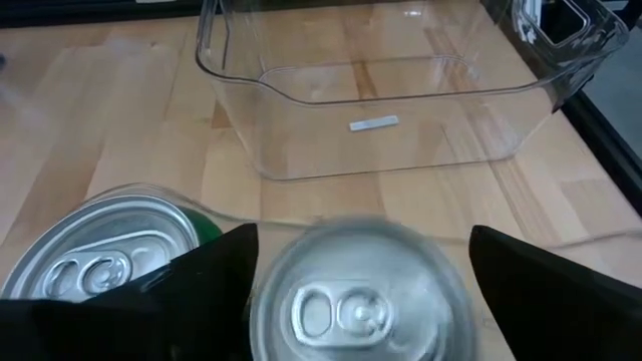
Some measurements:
the spot at (418, 205) depth from viewpoint (mm):
249
farther target (the spot at (347, 293), the spot at (200, 115)):
spot at (200, 115)
camera depth of the spot at (243, 213) (mm):
247
depth reading for the spot at (479, 45) (mm):
362
further back: the spot at (348, 315) or the spot at (451, 110):
spot at (451, 110)
3D distance between the spot at (348, 315) and the spot at (418, 205) (mm):
177
point-to-point distance the spot at (479, 45)–the spot at (200, 115) (mm):
311
